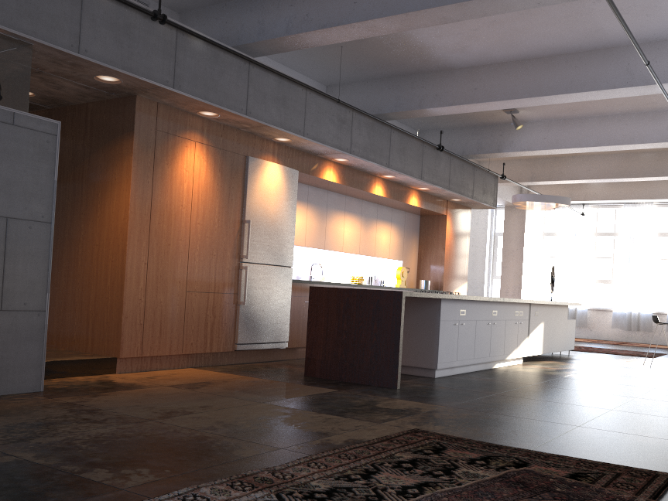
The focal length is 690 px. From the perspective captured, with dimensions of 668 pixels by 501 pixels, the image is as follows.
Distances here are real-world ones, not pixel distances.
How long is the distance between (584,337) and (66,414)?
16809 millimetres

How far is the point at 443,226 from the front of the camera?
12.6m

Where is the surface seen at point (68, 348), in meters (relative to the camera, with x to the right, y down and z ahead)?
(-2.72, 1.01, 7.13)

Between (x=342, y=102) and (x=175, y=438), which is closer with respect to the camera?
(x=175, y=438)

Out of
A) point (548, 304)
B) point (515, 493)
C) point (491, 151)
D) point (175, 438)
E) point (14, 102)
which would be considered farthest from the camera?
point (491, 151)

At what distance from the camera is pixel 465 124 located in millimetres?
12030

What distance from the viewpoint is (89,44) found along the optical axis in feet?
19.1

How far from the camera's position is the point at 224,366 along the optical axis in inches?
304

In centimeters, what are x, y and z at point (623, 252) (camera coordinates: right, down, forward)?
(792, 5, 1843)

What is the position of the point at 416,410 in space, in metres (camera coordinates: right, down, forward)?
(0.67, 1.29, 5.45)

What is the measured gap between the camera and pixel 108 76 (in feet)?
20.6

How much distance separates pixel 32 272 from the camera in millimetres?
5417

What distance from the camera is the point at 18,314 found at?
5.32m

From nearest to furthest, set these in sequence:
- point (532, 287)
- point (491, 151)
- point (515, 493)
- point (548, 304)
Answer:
point (515, 493)
point (548, 304)
point (491, 151)
point (532, 287)

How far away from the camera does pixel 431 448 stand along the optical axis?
4.02 meters

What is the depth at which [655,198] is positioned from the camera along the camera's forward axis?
15.6 metres

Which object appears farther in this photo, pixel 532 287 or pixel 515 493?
pixel 532 287

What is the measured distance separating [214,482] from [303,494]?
0.42m

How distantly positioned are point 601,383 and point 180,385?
4969 millimetres

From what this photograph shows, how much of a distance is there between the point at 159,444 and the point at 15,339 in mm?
2060

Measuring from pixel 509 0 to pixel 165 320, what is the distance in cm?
448

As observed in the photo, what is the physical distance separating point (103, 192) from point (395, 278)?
21.3ft

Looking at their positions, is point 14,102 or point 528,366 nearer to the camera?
point 14,102
